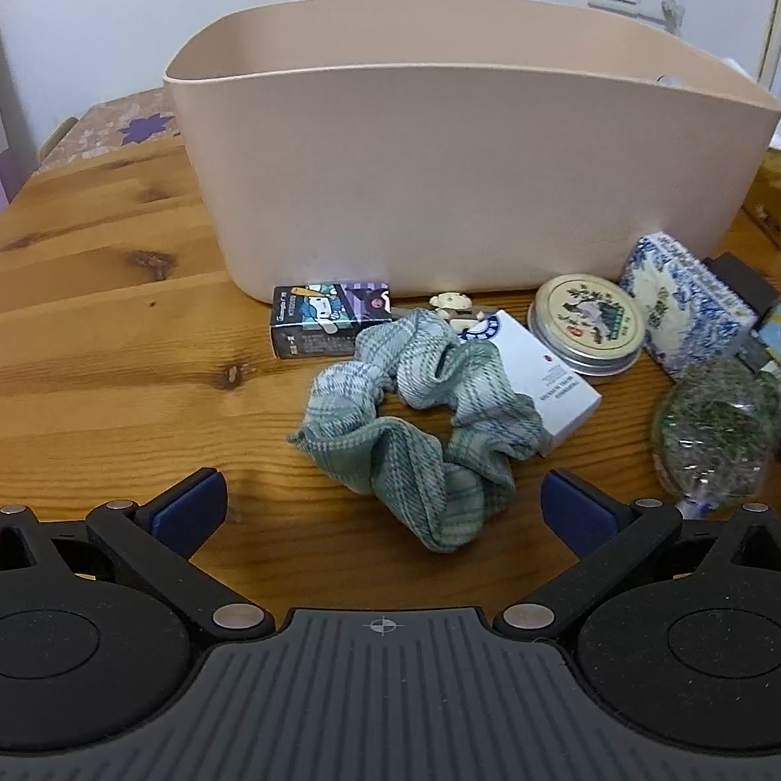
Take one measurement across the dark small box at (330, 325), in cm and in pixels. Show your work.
Actual size ≈ 3.2 cm
Edge pixels: (329, 282), (331, 355)
Size in the image = √((331 − 329)² + (355 − 282)²) = 73 px
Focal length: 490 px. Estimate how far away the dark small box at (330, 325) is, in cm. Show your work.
Depth = focal length × actual size / size in the image = 490 × 3.2 / 73 = 21.5 cm
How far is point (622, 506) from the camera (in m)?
0.10
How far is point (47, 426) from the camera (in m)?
0.19
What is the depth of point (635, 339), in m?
0.19
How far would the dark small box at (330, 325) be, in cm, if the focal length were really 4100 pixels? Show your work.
Depth = focal length × actual size / size in the image = 4100 × 3.2 / 73 = 179.7 cm
